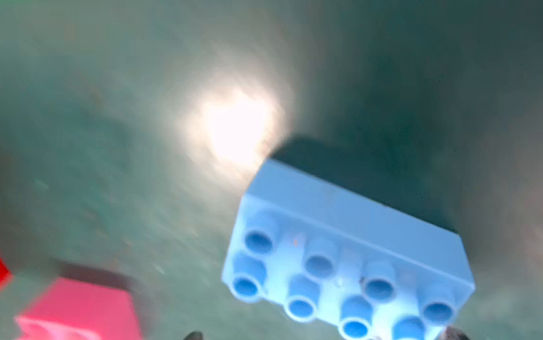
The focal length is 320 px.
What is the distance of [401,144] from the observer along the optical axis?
3.44 inches

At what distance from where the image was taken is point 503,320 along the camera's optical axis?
104 mm

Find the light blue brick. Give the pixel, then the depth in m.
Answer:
(347, 255), 0.085 m

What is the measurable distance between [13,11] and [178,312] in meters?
0.12

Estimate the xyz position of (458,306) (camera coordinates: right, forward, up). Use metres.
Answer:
(0.052, 0.082, -0.035)

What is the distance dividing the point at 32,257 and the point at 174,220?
79 millimetres

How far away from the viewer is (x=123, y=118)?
11.0cm

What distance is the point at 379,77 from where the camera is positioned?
8.2 centimetres

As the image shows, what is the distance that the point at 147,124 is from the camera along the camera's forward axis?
0.356 feet

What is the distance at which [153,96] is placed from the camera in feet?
0.34

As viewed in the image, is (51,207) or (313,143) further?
(51,207)

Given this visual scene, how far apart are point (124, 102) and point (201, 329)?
98 mm

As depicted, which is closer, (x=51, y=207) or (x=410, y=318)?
(x=410, y=318)

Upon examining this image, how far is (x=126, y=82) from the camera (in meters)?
0.10

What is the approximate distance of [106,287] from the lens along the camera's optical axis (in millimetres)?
153

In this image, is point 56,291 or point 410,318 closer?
point 410,318

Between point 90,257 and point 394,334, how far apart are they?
0.13 m

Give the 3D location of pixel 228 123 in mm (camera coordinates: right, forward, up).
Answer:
(-12, 100, 13)
